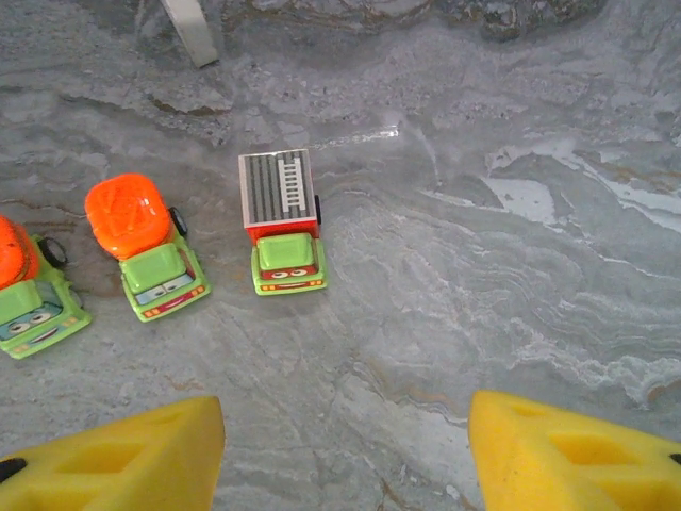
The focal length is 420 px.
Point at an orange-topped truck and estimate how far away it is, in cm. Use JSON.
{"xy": [140, 231], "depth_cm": 14.6}
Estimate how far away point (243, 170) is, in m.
0.152
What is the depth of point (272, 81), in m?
0.201
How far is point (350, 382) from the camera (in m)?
0.170
